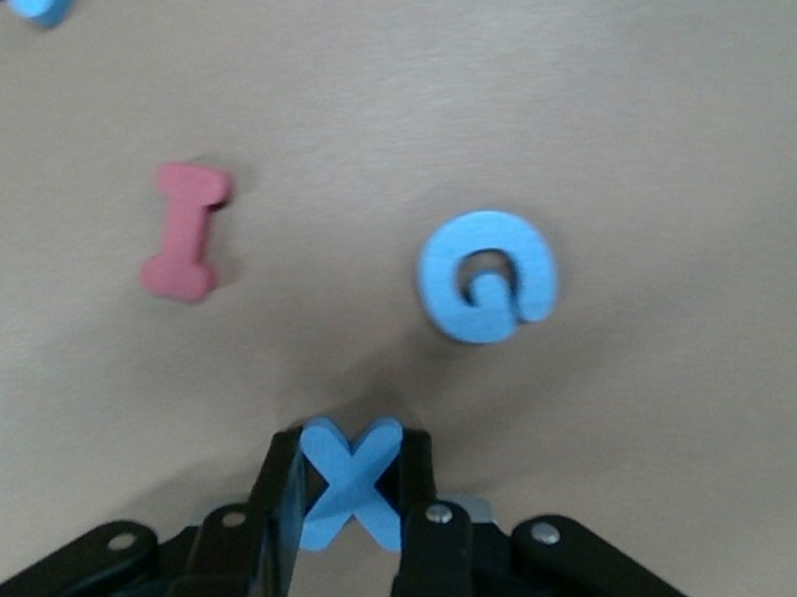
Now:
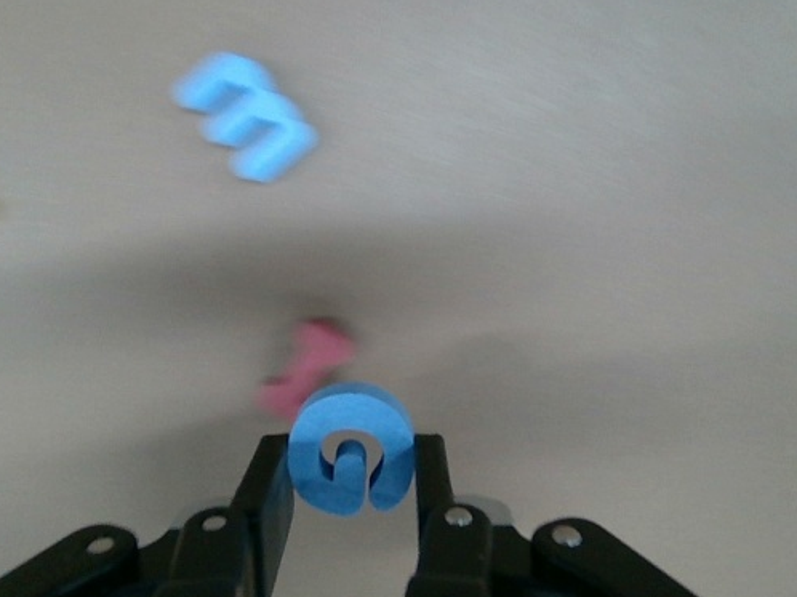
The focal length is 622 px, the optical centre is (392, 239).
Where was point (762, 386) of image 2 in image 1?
[793, 43]
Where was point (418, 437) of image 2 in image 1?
on the gripper
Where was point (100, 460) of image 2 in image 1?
[38, 416]
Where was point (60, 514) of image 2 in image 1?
[16, 497]
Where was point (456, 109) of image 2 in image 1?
out of view
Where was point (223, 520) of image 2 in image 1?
on the gripper
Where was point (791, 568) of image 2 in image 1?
out of view
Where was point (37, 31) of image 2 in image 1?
out of view
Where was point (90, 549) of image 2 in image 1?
on the gripper
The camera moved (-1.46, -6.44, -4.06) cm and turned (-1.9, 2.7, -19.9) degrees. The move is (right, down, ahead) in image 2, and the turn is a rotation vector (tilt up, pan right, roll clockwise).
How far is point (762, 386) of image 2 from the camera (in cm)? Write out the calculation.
Match in image 1: (793, 43)
Lens distortion: small
Without the rotation = (793, 43) rotated by (1.9, -2.7, 19.9) degrees = (800, 167)
Shift in y = 167 - 386 = -219 px
Pixels from centre = 167 - 239 = -72 px
Depth = (focal length × move down - pixels from centre × move ahead) / shift = (622 × (-6.44) - (-72) × (-4.06)) / (-219) = (-4005.68 - 292.32) / (-219) = -4298 / (-219) = 19.6 cm
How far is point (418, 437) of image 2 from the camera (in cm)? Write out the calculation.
Match in image 1: it moves with the camera, so can't triangulate
Depth by eye ≈ 15.4 cm
